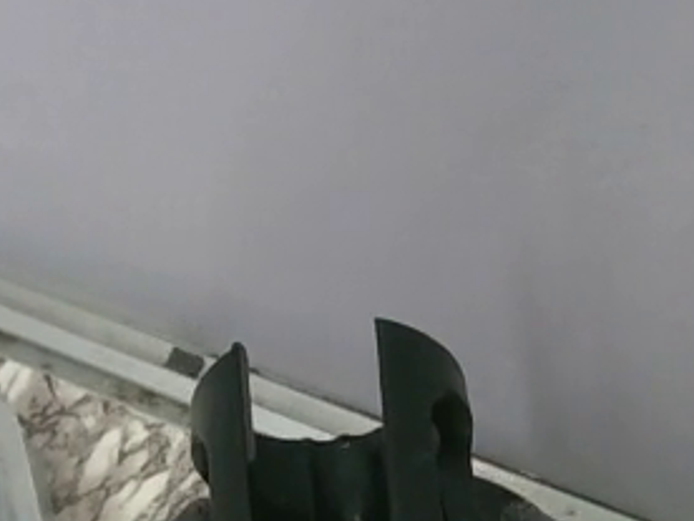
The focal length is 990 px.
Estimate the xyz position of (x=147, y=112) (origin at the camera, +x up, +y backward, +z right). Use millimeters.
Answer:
(39, -276, -53)

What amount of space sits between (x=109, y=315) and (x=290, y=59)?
22.1 centimetres

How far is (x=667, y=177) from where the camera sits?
20.3 cm

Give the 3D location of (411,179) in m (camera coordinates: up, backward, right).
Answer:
(0.019, -0.247, 0.016)

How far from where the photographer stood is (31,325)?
40.8 centimetres

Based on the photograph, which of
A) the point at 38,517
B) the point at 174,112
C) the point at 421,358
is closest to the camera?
the point at 421,358

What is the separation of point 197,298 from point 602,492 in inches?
6.63

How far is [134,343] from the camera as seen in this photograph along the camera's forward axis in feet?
1.337

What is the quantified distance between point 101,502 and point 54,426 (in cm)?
3.6

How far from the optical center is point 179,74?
253 mm

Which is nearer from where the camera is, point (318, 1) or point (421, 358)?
point (421, 358)

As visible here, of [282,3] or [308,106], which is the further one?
[308,106]

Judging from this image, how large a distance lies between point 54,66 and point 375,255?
100 mm

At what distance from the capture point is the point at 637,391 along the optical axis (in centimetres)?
28.6

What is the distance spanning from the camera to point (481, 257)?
0.262 metres

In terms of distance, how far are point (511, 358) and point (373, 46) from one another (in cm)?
12.8

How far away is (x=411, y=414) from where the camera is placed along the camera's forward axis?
0.441ft

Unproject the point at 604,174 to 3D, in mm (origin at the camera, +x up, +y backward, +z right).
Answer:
(18, -212, 55)

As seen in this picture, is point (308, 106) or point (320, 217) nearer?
point (308, 106)

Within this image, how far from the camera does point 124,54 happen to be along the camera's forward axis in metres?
0.256

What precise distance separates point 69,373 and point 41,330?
3.1 cm

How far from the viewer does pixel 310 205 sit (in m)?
0.279

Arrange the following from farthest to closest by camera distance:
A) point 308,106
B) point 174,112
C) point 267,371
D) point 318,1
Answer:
point 267,371 → point 174,112 → point 308,106 → point 318,1
